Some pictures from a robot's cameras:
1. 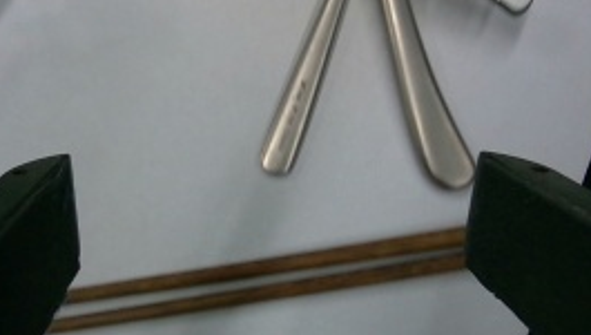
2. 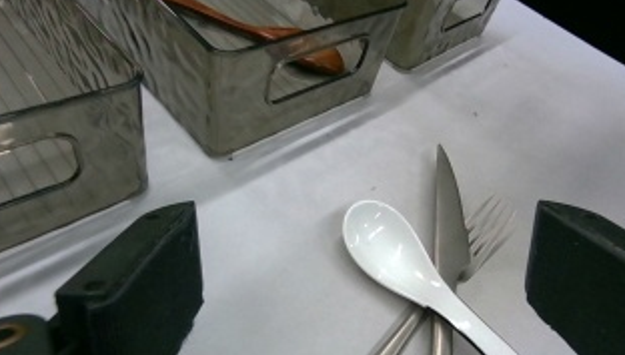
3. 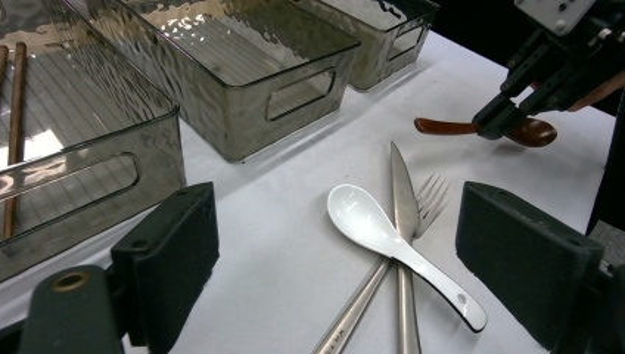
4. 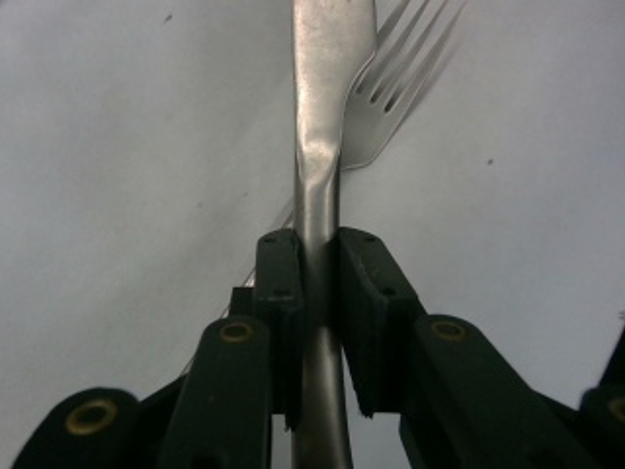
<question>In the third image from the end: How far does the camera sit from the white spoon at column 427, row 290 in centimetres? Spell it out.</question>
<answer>twenty-two centimetres</answer>
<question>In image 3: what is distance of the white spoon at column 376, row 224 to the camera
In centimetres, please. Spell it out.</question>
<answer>twenty-four centimetres</answer>
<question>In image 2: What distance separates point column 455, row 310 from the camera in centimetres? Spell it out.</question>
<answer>twenty-one centimetres</answer>
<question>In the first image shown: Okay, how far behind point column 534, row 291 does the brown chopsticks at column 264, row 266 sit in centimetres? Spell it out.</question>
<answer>nine centimetres</answer>
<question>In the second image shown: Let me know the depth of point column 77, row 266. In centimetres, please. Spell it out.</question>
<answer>twenty-one centimetres</answer>
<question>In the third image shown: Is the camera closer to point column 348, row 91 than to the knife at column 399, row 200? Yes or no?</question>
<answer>no</answer>
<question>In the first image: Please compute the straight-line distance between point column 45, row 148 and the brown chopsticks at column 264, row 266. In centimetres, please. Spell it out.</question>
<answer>ten centimetres</answer>
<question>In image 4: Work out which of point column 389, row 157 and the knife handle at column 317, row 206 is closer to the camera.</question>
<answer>the knife handle at column 317, row 206</answer>
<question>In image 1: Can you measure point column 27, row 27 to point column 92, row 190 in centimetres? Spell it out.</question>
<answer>eight centimetres</answer>
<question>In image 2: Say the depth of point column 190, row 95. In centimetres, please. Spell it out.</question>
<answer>twenty-five centimetres</answer>
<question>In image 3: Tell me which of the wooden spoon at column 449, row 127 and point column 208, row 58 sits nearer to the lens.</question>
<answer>the wooden spoon at column 449, row 127</answer>
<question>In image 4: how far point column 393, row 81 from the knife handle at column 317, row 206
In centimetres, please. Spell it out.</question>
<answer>eight centimetres</answer>
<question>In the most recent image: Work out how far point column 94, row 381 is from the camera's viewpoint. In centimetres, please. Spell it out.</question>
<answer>twelve centimetres</answer>
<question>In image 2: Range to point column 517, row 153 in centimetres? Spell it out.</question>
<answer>thirty-four centimetres</answer>
